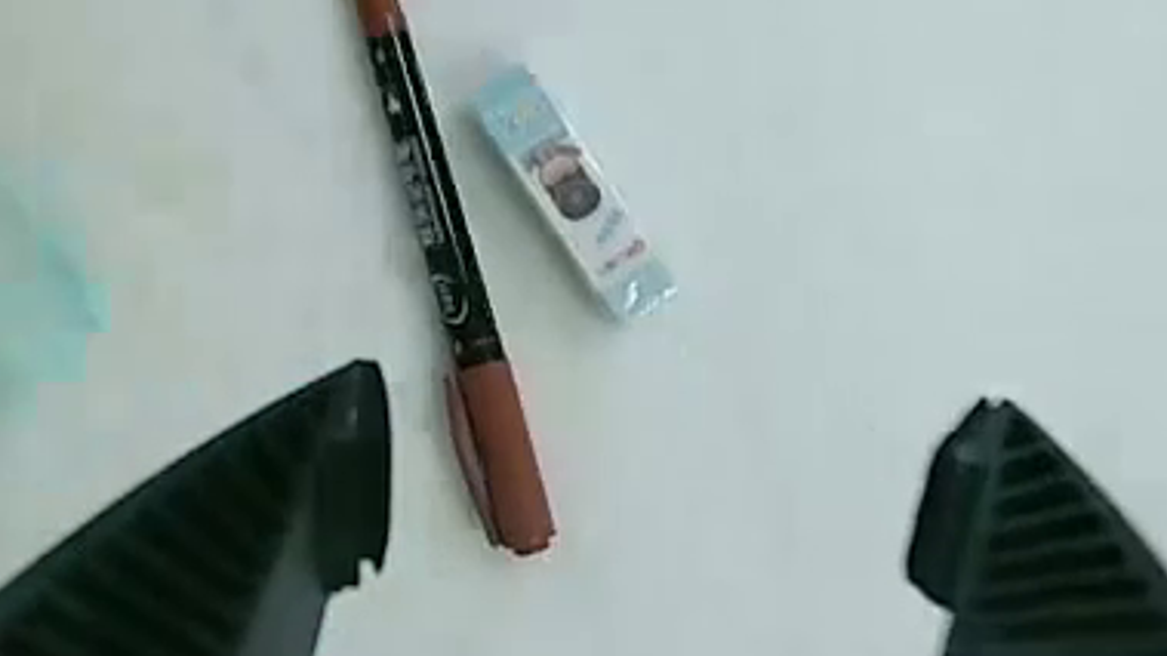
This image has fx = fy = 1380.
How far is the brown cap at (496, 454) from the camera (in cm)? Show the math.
True size ≈ 3.8 cm
Opposite edges: (472, 369), (524, 553)
Apparent size = √((524 − 472)² + (553 − 369)²) = 191 px
Distance from the camera = focal length × true size ÷ apparent size = 1380 × 3.8 ÷ 191 = 27.5 cm
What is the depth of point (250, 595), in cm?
10.1
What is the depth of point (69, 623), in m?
0.095
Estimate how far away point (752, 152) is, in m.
0.296
